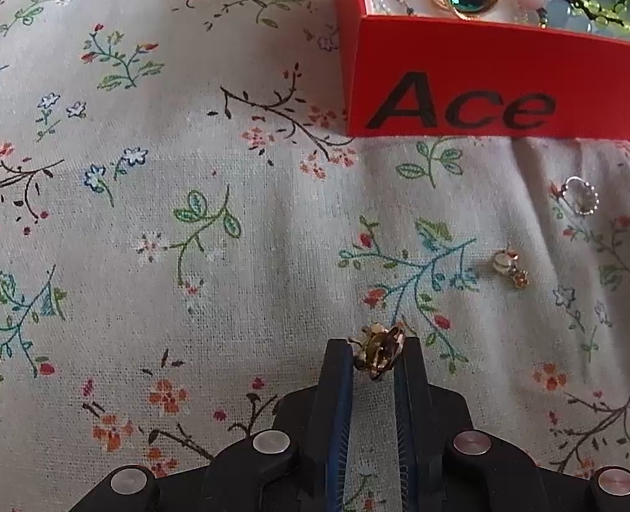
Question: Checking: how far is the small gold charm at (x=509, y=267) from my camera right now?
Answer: Around 14.7 cm

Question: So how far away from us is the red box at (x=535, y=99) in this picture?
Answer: Around 14.9 cm

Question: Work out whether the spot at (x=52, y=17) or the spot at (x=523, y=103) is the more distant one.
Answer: The spot at (x=52, y=17)

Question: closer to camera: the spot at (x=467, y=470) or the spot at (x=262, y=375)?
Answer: The spot at (x=467, y=470)

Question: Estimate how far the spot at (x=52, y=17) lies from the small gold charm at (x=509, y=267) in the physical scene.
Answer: Around 23.9 cm

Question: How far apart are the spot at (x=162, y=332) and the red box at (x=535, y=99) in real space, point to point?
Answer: Around 15.0 cm

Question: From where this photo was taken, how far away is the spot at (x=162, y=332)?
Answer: Around 13.1 cm

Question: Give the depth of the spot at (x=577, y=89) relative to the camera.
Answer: Around 14.2 cm

